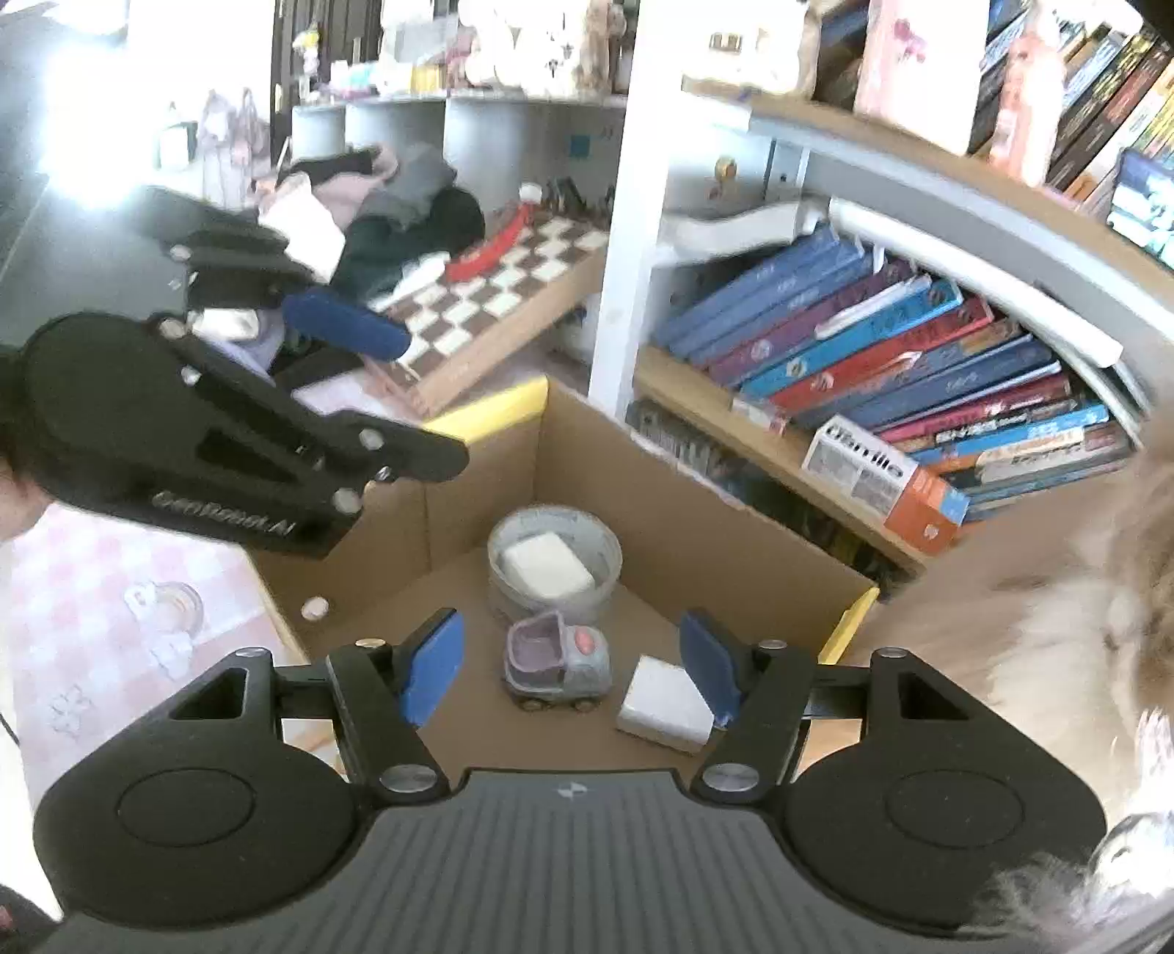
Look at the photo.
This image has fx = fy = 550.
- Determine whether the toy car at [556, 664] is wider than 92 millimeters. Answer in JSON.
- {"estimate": false}
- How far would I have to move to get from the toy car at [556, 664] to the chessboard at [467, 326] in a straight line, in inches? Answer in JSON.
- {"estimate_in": 13.2}
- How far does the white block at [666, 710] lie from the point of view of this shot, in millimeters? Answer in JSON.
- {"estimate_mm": 270}
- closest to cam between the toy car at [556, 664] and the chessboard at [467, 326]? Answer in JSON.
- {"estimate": "toy car"}
